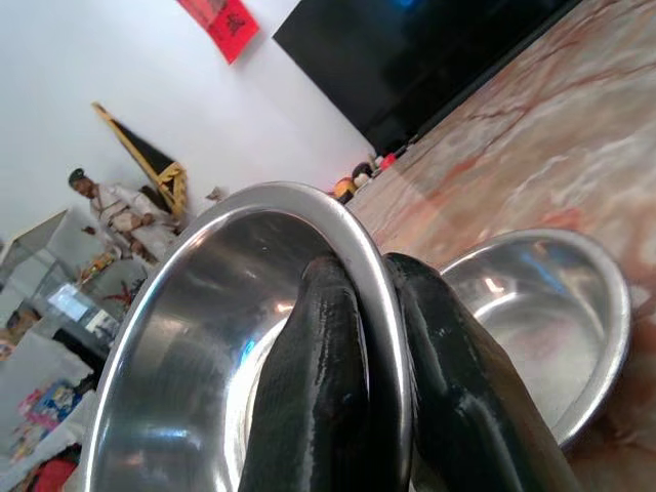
Measured from the camera, the held bowl at x=205, y=328 is 15.7cm away.
Measured from the camera, the surface at x=561, y=322 is 23.5cm away.
Measured from the camera, the surface at x=609, y=190 is 31.5cm away.
Measured from the camera, the surface at x=605, y=124 is 38.7cm away.
Measured from the camera, the surface at x=564, y=281 is 23.8cm away.
Measured from the camera, the surface at x=214, y=371 is 15.8cm away.
The image puts the surface at x=481, y=89 at a depth of 84.9cm.
